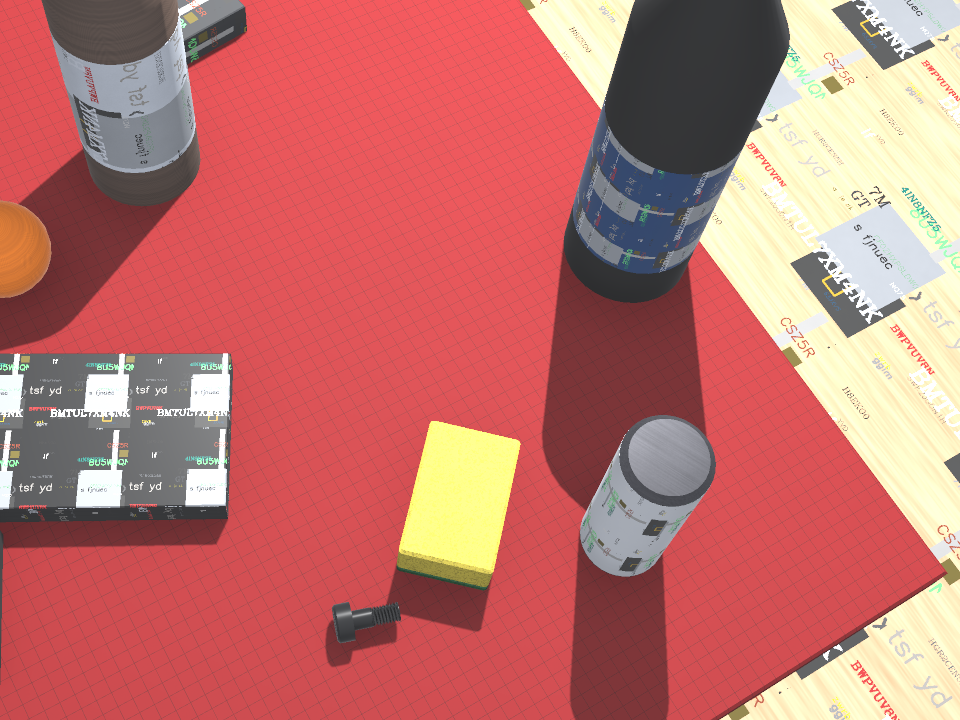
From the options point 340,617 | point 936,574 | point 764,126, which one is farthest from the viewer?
point 764,126

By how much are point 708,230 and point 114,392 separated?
1018 millimetres

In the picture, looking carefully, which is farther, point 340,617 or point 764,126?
point 764,126

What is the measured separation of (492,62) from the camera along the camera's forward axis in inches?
38.98

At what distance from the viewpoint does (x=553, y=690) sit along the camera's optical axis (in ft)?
2.58

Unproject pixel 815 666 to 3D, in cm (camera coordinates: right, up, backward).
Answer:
(36.3, -33.2, -143.6)

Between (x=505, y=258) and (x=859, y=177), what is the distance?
96.5 cm

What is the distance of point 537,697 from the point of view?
783mm

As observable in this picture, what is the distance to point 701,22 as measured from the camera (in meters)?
0.68

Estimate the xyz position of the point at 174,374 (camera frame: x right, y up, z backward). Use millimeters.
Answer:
(-190, -9, -825)

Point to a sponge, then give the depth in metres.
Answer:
(458, 506), 0.793 metres

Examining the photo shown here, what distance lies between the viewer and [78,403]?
0.81 metres

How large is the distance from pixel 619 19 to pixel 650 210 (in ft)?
3.54

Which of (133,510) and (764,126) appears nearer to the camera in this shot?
(133,510)

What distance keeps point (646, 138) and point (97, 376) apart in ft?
1.19

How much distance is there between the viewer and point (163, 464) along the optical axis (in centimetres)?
79.8

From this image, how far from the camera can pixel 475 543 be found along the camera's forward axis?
78.3cm

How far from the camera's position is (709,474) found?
28.04 inches
